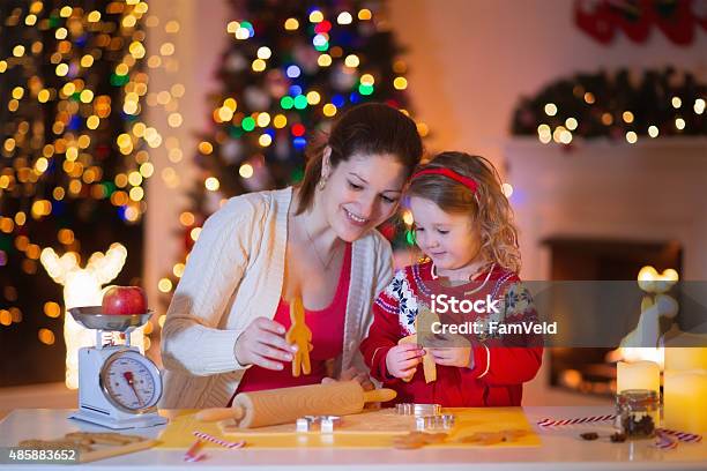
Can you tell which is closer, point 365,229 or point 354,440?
point 354,440

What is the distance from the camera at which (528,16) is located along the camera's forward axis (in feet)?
18.4

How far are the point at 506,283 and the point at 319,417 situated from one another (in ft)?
2.13

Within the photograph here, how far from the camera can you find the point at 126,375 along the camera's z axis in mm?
2166

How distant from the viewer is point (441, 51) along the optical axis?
567cm

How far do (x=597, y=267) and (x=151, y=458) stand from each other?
4.17 metres

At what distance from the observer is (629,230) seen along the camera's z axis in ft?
17.8

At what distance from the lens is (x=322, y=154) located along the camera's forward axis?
2656 millimetres

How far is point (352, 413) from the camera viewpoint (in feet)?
7.34

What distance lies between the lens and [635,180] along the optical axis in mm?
5379

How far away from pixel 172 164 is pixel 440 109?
1.46 meters

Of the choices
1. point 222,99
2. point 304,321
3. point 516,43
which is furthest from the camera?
point 516,43

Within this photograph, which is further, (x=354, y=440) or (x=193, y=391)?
(x=193, y=391)

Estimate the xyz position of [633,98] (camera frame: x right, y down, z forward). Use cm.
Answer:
(140, -68, 522)

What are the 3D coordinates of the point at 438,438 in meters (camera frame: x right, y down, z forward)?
(0.16, 0.39, 2.02)

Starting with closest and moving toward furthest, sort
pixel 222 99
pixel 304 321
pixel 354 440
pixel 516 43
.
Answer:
pixel 354 440 → pixel 304 321 → pixel 222 99 → pixel 516 43

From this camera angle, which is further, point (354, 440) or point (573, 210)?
point (573, 210)

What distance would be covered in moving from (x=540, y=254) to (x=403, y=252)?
3.99 feet

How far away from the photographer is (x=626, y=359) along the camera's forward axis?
94.0 inches

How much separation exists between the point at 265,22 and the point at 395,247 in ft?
3.78

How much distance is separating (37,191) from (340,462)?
3.40 metres

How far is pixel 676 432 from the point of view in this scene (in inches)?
83.4

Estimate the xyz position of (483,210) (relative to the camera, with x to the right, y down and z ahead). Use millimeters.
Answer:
(318, -61, 2568)
